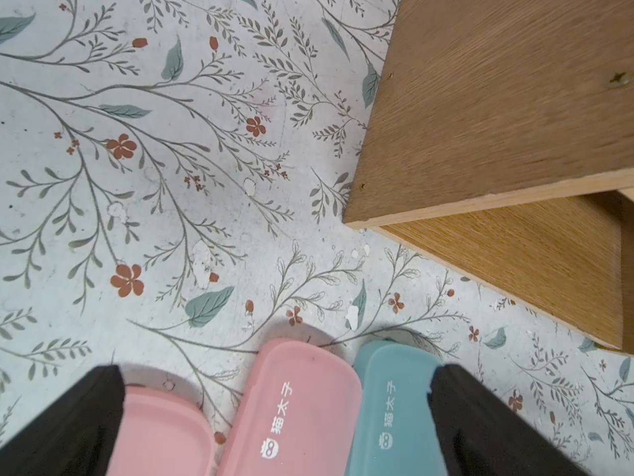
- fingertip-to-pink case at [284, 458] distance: 14 centimeters
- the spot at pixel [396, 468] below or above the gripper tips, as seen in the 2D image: below
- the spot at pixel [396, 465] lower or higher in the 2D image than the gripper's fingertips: lower
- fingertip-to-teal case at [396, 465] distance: 18 centimeters
